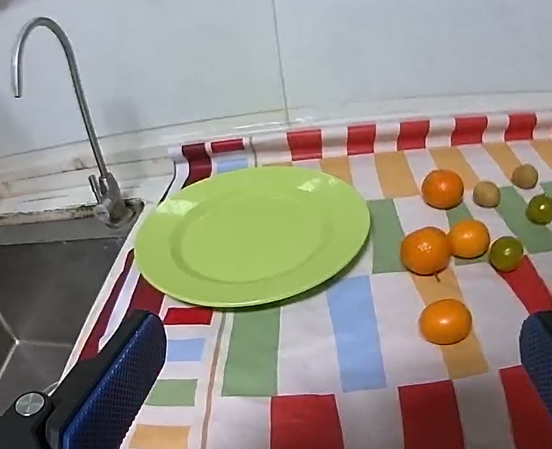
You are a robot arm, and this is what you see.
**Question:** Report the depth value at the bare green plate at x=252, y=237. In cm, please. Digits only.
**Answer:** 40.7

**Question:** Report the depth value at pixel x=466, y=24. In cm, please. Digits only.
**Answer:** 44.3

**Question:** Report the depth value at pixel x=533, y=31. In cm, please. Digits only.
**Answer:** 43.4

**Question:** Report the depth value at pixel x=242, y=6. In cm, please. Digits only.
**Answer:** 45.5

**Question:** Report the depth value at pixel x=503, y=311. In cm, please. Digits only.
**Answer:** 28.2

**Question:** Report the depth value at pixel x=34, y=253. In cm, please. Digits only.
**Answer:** 49.4

